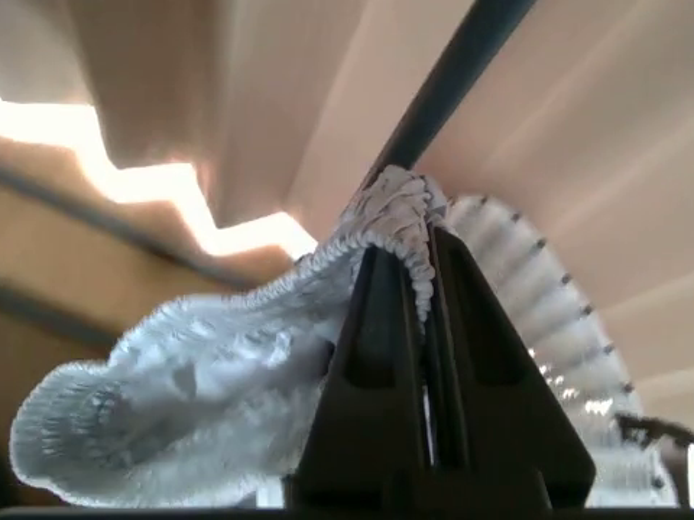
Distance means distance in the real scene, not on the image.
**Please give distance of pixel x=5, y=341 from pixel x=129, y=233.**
about 21 cm

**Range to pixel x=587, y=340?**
about 44 cm

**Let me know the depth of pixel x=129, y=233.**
about 73 cm

